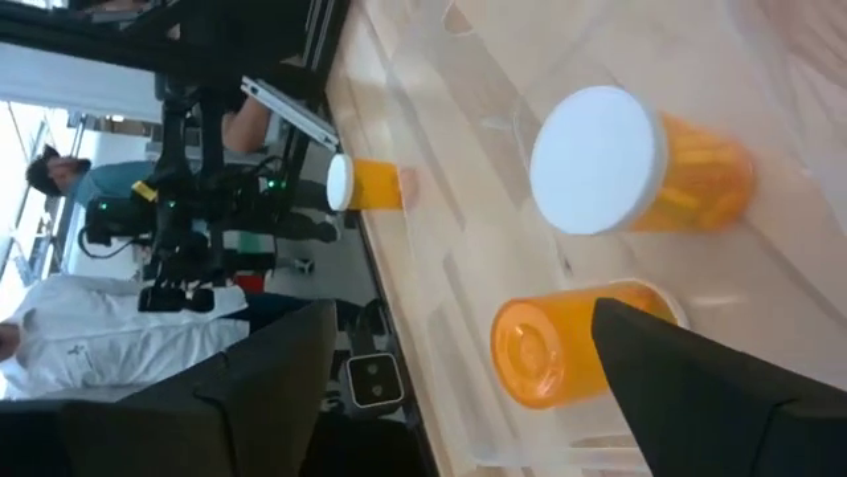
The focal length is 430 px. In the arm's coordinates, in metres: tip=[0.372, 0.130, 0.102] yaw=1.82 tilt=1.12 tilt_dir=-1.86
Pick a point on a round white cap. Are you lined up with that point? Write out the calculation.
Round white cap: at (597, 158)
Going straight down, the gripper lands at: (709, 309)
Error right in the image ≈ 0.011 m (measured parallel to the ground, though from here the point appears left of the landing spot)
Error up in the image ≈ 0.045 m
Image right, in the arm's axes = (cos(yaw), sin(yaw)) = (cos(1.82), sin(1.82)) = (-0.247, 0.969)
Image up, in the arm's axes = (-sin(yaw), cos(yaw)) = (-0.969, -0.247)
Move = error right × image right + error up × image up = 0.011 × (-0.247, 0.969) + 0.045 × (-0.969, -0.247) = (-0.046, 0.000) m
Target = tip + move = (0.372, 0.130) + (-0.046, 0.000) = (0.326, 0.130) m
Length of the move = √((-0.046)² + 0.000²) = 0.046 m
Lined up (within 0.02 m)? 0.046 ≥ 0.02, so no
